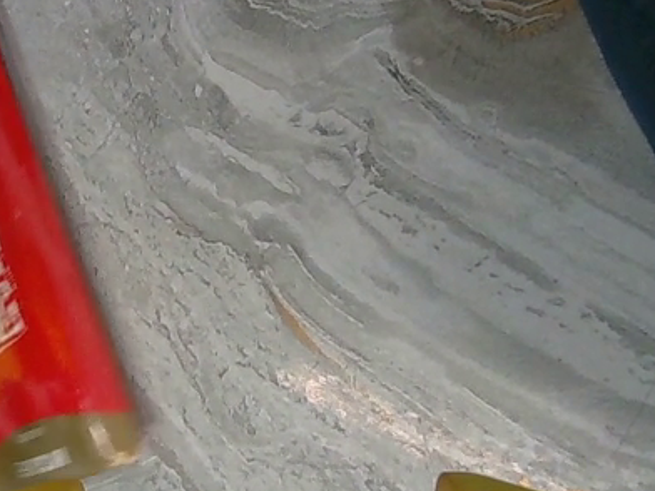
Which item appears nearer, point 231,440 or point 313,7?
point 313,7

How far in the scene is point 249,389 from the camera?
15.4 cm

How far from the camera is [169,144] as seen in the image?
0.518ft

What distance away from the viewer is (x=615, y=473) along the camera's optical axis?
0.392 feet

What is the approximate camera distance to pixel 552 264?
0.121 metres

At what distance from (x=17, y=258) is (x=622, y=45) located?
15.3cm

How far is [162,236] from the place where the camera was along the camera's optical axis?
162 mm

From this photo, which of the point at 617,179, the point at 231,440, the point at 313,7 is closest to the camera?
the point at 617,179

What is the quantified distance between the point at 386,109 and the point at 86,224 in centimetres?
9.1

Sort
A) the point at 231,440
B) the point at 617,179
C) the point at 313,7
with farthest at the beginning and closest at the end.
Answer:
the point at 231,440 > the point at 313,7 > the point at 617,179

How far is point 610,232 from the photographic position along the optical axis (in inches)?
4.58

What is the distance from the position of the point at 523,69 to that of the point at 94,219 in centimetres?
11.3

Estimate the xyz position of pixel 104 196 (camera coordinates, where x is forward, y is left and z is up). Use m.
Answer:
(0.170, 0.060, 0.013)

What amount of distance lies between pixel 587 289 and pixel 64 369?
0.130m

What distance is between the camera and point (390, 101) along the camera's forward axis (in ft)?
0.432

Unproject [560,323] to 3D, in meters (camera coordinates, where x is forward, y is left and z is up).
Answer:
(0.121, -0.041, -0.014)

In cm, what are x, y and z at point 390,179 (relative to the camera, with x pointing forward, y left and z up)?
(13.3, -1.2, 1.3)

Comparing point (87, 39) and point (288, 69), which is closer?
point (288, 69)

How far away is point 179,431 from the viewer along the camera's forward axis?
166mm

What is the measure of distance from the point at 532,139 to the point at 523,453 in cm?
5.8

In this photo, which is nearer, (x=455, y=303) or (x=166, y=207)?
(x=455, y=303)

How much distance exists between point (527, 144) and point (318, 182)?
4.2 centimetres

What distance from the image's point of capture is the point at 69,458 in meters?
0.173
